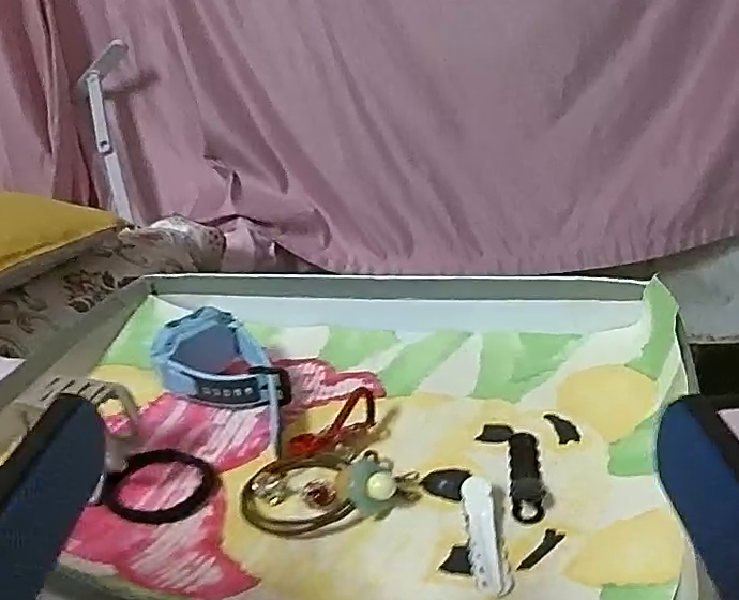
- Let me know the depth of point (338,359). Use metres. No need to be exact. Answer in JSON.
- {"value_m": 0.38}
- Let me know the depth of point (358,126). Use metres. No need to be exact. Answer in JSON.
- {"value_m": 1.25}
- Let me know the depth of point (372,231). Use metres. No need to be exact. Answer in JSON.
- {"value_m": 1.34}
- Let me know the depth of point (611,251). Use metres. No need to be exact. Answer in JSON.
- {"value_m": 1.20}
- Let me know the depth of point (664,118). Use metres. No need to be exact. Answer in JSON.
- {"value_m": 1.06}
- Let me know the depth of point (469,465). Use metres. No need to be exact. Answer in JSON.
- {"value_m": 0.29}
